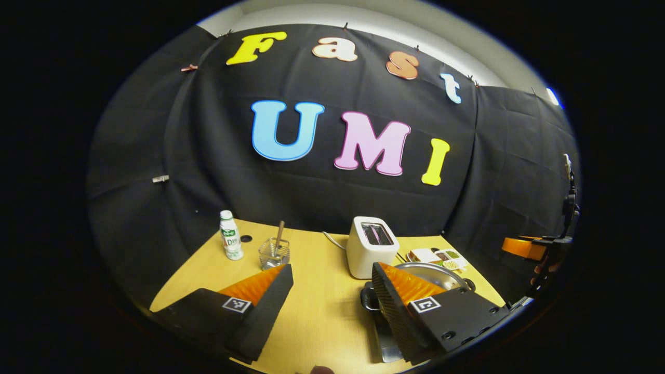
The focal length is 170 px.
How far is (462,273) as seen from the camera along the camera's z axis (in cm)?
44.1

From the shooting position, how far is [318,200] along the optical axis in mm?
815

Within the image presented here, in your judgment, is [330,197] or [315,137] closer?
[315,137]

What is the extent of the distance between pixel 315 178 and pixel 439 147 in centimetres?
71.9

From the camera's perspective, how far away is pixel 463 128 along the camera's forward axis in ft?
2.571

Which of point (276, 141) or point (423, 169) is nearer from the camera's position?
point (276, 141)

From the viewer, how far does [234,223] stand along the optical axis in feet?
1.478

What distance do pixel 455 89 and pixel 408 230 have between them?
1140 mm

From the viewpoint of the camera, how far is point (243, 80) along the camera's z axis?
1.764ft

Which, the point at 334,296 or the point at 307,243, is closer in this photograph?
the point at 334,296

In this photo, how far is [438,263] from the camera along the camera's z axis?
497 mm

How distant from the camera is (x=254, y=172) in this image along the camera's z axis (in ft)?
2.319

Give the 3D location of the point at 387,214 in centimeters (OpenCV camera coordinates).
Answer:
(28.6, 14.9, 89.6)

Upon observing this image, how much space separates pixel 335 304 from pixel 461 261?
1.819ft

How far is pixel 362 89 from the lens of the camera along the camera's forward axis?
2.145 feet

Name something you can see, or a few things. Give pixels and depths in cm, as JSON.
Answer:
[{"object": "pot", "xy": [431, 275], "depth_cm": 41.0}]

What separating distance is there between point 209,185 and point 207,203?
0.364ft

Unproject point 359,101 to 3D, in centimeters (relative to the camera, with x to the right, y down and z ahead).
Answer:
(10.9, -47.3, 67.5)
